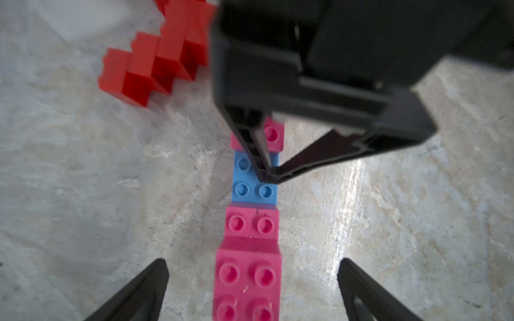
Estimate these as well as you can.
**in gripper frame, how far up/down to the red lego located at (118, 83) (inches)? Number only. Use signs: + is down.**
-3

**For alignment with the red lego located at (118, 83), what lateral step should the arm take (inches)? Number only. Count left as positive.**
4

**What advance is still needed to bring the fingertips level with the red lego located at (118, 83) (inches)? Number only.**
3

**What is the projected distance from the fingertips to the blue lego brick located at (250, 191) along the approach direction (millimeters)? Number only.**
39

